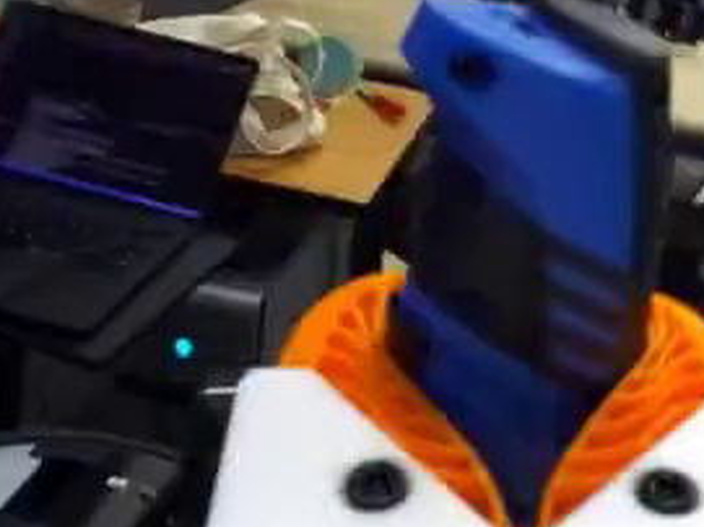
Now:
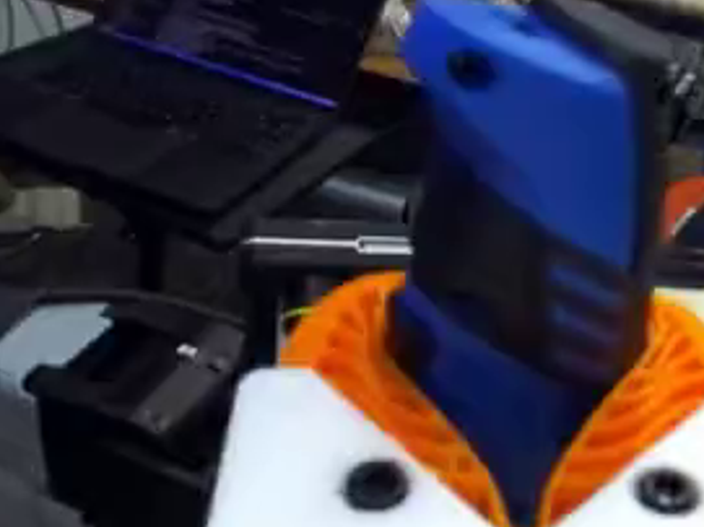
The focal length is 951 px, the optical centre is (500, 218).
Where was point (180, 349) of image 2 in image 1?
[110, 481]
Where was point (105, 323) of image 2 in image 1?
[34, 462]
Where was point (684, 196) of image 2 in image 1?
hidden
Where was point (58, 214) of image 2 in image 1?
out of view
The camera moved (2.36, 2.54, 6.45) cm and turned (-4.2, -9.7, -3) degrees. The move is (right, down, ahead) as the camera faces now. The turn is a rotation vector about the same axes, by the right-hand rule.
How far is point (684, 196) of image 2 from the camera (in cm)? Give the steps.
In image 1: hidden, so can't triangulate
Depth by eye ≈ 108.7 cm
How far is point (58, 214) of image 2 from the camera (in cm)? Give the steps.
In image 1: out of view, so can't triangulate
Depth by eye ≈ 212.7 cm
